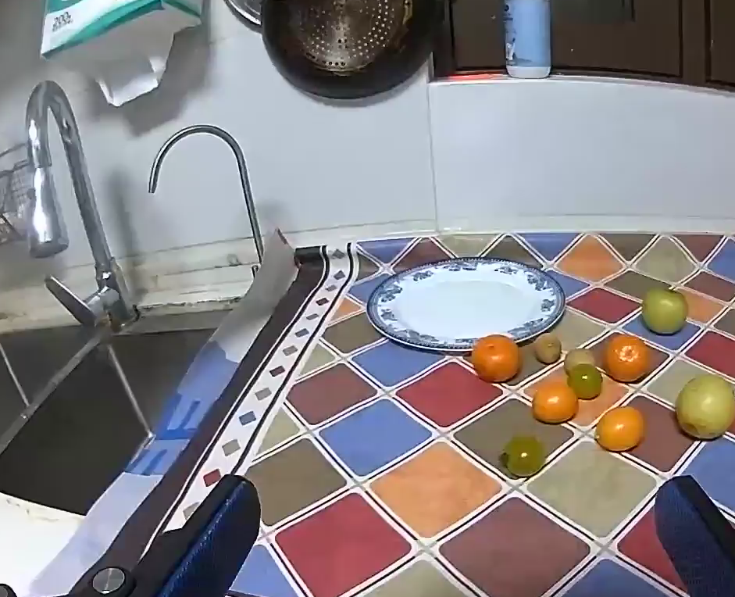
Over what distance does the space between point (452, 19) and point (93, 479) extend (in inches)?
27.09

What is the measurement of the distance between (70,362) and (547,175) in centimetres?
72.1

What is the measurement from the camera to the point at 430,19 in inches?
19.94

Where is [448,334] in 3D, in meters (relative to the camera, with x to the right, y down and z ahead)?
(0.081, 0.036, 0.473)

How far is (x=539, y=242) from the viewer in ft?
1.948

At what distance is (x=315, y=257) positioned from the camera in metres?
0.661

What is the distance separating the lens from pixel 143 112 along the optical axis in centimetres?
63.5

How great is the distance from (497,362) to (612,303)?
0.659 feet

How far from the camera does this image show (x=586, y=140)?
0.552 meters

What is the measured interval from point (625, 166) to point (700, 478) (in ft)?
1.457

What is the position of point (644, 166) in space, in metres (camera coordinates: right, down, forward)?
(0.361, -0.187, 0.549)

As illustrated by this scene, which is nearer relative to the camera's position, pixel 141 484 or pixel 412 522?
pixel 412 522

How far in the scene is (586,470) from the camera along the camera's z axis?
289mm

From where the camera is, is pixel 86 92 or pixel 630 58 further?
pixel 86 92

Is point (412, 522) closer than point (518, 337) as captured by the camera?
Yes

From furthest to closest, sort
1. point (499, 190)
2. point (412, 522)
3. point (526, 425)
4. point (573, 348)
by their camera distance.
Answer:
point (499, 190), point (573, 348), point (526, 425), point (412, 522)

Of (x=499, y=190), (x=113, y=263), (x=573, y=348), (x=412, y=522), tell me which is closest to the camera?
(x=412, y=522)

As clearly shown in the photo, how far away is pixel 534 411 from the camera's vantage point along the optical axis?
0.340 metres

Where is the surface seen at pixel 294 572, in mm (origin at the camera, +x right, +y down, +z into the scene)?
(-51, 164, 257)

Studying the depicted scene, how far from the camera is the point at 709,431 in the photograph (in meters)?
0.271

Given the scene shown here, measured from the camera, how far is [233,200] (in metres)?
0.677

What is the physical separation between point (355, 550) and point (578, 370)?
0.734 ft

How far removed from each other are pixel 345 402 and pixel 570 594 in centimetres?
24.5
